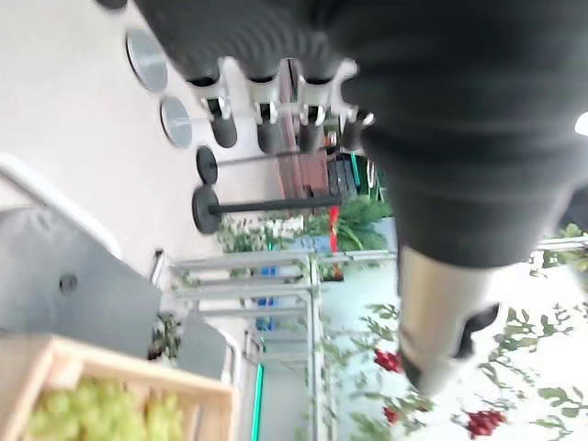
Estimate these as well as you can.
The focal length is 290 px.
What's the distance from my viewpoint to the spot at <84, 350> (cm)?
23.1 cm.

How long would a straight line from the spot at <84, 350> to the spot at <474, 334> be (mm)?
274 mm.

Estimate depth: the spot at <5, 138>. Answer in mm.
724 mm.

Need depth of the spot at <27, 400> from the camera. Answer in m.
0.190 m.

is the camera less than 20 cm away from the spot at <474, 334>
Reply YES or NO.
YES.

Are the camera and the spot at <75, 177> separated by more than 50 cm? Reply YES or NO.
YES.

